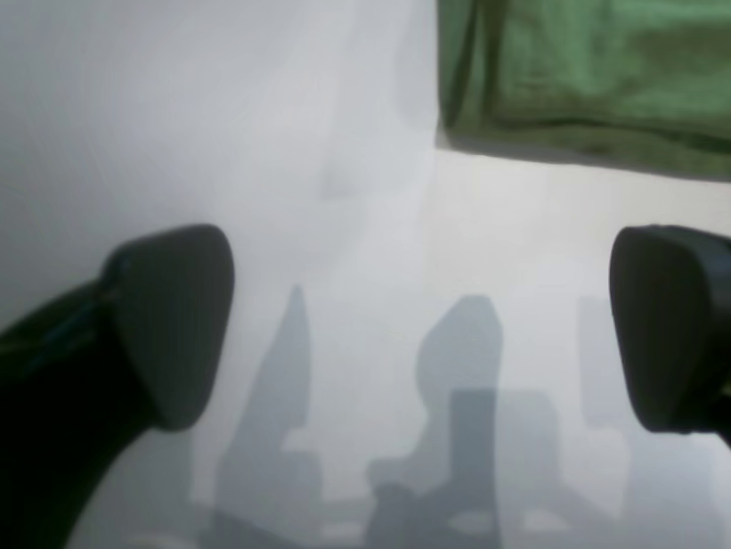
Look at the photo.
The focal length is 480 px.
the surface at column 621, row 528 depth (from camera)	6 in.
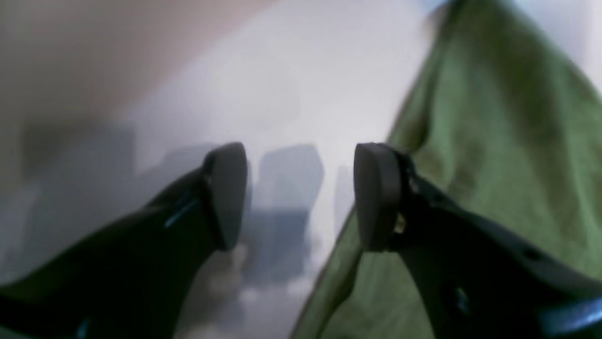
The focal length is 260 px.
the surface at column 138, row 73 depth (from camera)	5 in.
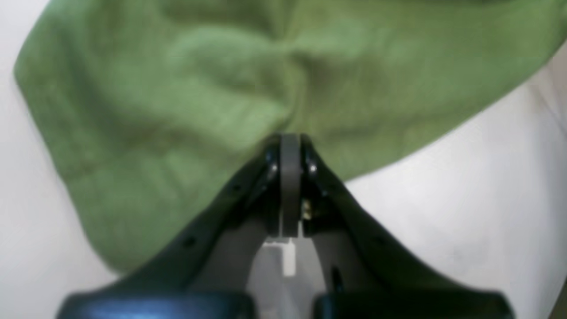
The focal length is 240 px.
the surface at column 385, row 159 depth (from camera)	5 in.
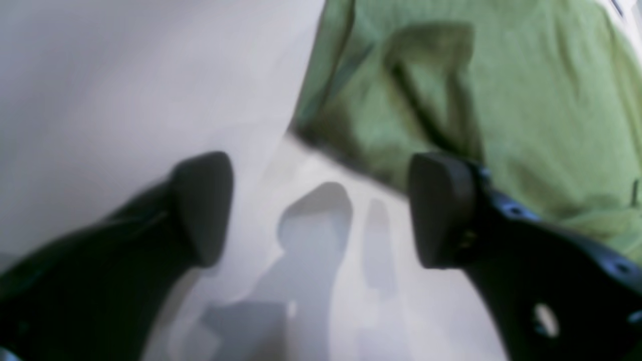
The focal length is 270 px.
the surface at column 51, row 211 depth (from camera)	3 in.
